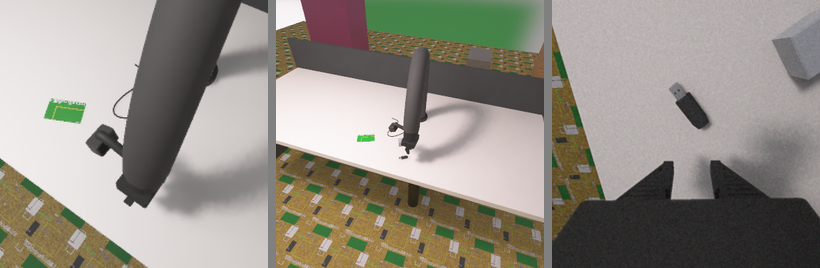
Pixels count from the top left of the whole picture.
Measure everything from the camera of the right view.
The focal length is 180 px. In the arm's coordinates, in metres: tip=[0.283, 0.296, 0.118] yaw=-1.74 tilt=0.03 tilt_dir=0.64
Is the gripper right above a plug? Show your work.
Plug: pixel (689, 107)
Spot straight below the gripper: (692, 133)
Offset right in the picture: about -0.002 m
Offset up in the picture: about 0.028 m
Picture right, in the arm's axes = (cos(yaw), sin(yaw)) = (cos(-1.74), sin(-1.74)) = (-0.168, -0.986)
Picture up, in the arm's axes = (-sin(yaw), cos(yaw)) = (0.986, -0.168)
Move = offset right * picture right + offset up * picture up = -0.002 * (-0.168, -0.986) + 0.028 * (0.986, -0.168) = (0.028, -0.003) m
Target = tip + move = (0.283, 0.296) + (0.028, -0.003) = (0.311, 0.293) m
Length of the move = sqrt(0.028^2 + (-0.003)^2) = 0.028 m
Lined up (within 0.02 m)? 0.028 >= 0.02, so no
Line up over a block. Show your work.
Block: pixel (816, 42)
Spot straight below the gripper: (692, 133)
Offset right in the picture: about 0.074 m
Offset up in the picture: about 0.071 m
Picture right, in the arm's axes = (cos(yaw), sin(yaw)) = (cos(-1.74), sin(-1.74)) = (-0.168, -0.986)
Picture up, in the arm's axes = (-sin(yaw), cos(yaw)) = (0.986, -0.168)
Move = offset right * picture right + offset up * picture up = 0.074 * (-0.168, -0.986) + 0.071 * (0.986, -0.168) = (0.058, -0.085) m
Target = tip + move = (0.283, 0.296) + (0.058, -0.085) = (0.341, 0.211) m
Length of the move = sqrt(0.058^2 + (-0.085)^2) = 0.103 m
Lined up to begin with (within 0.02 m)? 0.103 >= 0.02, so no
